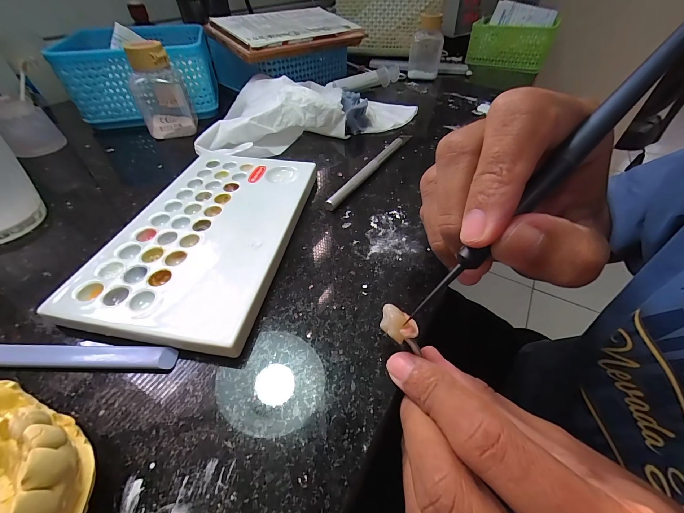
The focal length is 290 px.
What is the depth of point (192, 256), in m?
0.172
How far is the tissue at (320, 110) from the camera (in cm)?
28.1
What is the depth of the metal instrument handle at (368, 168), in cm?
23.6
